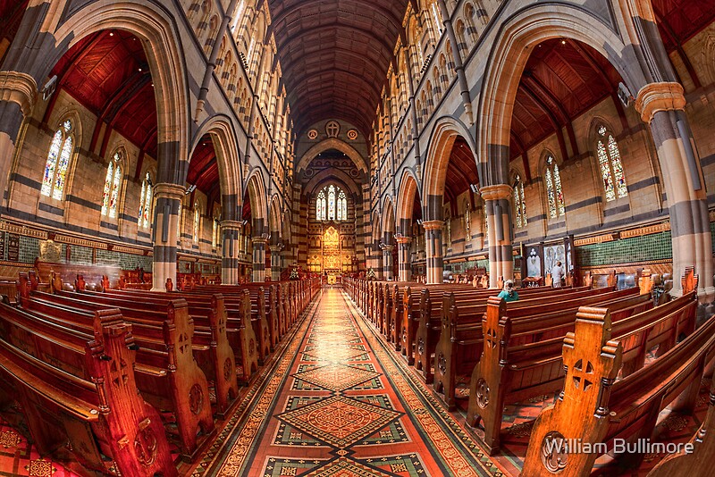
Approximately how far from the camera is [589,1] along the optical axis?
5922 millimetres

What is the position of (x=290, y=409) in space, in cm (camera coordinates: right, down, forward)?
(-68, 173, 323)

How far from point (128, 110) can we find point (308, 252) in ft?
77.1

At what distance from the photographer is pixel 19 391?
1888 millimetres

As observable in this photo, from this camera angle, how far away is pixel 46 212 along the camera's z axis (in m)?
9.24

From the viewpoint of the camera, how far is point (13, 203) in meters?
8.17

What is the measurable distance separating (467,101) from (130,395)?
1137cm

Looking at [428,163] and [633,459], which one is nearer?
[633,459]

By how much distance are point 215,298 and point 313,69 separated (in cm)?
2582

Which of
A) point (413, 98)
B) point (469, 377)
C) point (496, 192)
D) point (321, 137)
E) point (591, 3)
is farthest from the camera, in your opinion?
point (321, 137)

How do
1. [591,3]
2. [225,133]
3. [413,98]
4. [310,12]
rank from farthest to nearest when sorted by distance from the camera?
[310,12] > [413,98] > [225,133] > [591,3]

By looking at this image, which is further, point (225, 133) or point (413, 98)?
point (413, 98)

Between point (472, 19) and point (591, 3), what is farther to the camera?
point (472, 19)

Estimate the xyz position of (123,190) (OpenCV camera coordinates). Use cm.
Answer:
(-944, -193, 1287)

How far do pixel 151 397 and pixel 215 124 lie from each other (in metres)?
11.1

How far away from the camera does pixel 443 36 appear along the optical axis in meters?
12.4

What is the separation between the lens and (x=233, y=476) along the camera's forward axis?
2160mm

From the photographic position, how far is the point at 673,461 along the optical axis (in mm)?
990

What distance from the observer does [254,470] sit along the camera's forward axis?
7.34 feet

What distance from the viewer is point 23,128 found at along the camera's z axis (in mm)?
8359

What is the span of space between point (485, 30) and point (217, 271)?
64.8 ft

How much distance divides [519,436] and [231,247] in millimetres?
13523

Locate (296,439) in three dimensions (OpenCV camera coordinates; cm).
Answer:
(-51, 167, 264)
